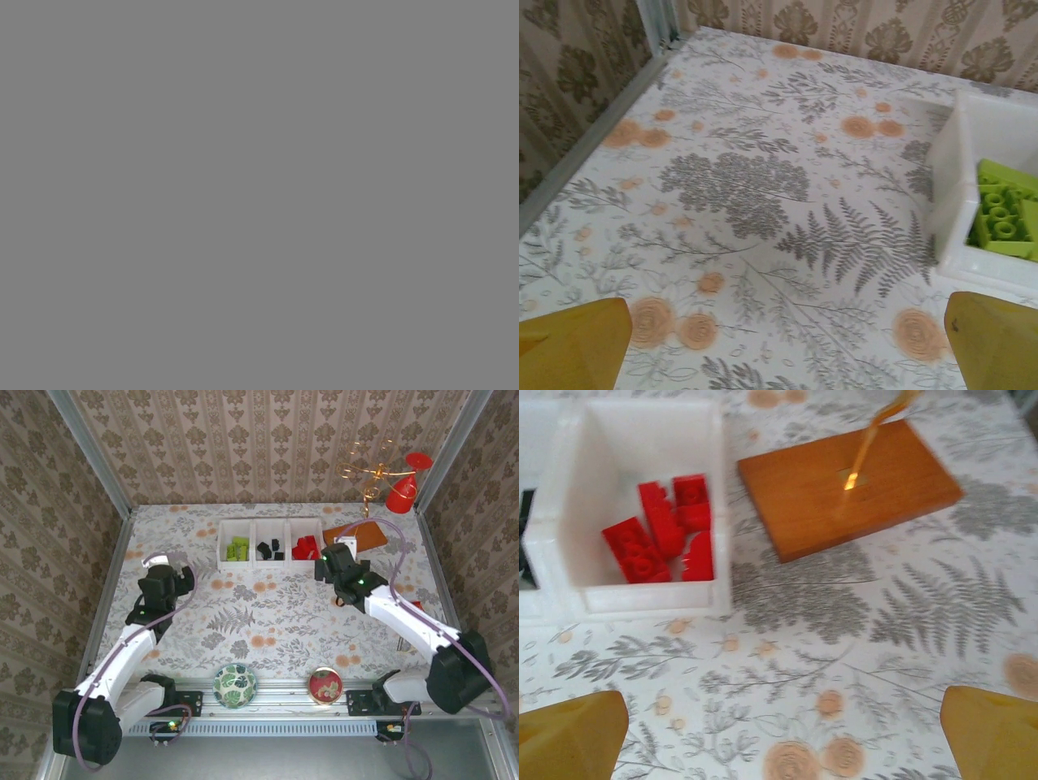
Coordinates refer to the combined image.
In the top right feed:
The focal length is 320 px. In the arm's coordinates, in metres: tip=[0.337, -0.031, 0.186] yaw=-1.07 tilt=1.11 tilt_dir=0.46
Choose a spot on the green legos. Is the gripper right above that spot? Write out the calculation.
Green legos: at (1003, 219)
Where the gripper would land: (768, 384)
Error right in the picture ≈ 0.195 m
Error up in the picture ≈ 0.113 m
Picture right, in the arm's axes = (cos(yaw), sin(yaw)) = (cos(-1.07), sin(-1.07)) = (0.480, -0.877)
Picture up, in the arm's axes = (-sin(yaw), cos(yaw)) = (0.877, 0.480)
Move = error right * picture right + error up * picture up = 0.195 * (0.480, -0.877) + 0.113 * (0.877, 0.480) = (0.193, -0.117) m
New position = tip + move = (0.337, -0.031) + (0.193, -0.117) = (0.530, -0.148) m
Length of the move = sqrt(0.193^2 + (-0.117)^2) = 0.226 m
Lined up (within 0.02 m)? 0.226 >= 0.02, so no
